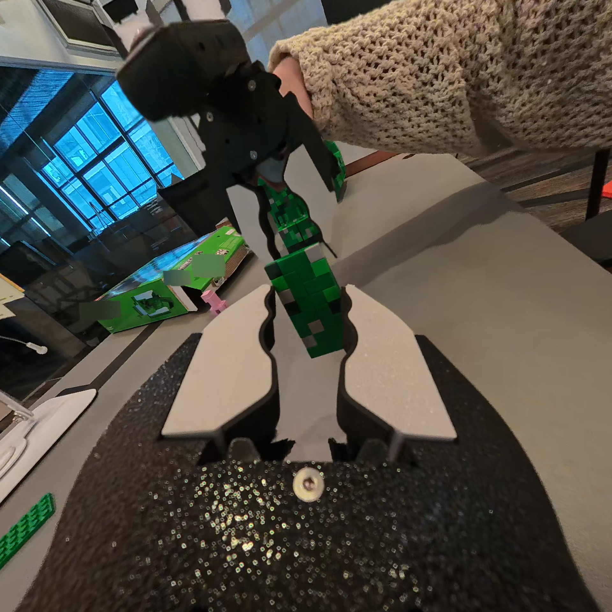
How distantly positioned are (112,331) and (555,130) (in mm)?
761

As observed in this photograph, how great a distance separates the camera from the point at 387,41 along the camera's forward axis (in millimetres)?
211

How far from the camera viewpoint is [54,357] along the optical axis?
3.00 meters

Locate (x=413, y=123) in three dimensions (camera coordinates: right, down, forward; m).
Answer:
(0.102, -0.173, 0.243)

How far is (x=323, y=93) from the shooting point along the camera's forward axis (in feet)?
0.75

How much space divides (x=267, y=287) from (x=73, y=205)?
5996 mm

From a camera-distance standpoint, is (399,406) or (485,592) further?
(399,406)

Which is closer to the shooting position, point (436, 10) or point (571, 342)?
point (571, 342)

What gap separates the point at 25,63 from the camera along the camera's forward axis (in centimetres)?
226.8

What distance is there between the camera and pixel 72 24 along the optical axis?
2.64m

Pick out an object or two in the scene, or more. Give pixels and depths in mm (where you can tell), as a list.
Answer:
- grey table [463,298]: 209 mm
- flat green pixel-pattern lego panel [308,308]: 145 mm
- green lego box [159,288]
- cream knitted sleeve [463,73]: 216 mm
- green plate [23,529]: 215 mm

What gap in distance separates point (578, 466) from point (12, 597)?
348 millimetres

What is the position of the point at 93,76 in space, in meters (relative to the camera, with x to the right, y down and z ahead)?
(-2.787, -3.009, 3.368)

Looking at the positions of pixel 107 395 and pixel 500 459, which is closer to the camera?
pixel 500 459

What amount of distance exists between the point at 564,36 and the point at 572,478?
11.28 inches

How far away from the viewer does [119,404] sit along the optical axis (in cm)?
31.6

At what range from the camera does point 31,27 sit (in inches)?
92.59

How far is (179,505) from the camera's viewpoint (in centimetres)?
4.7
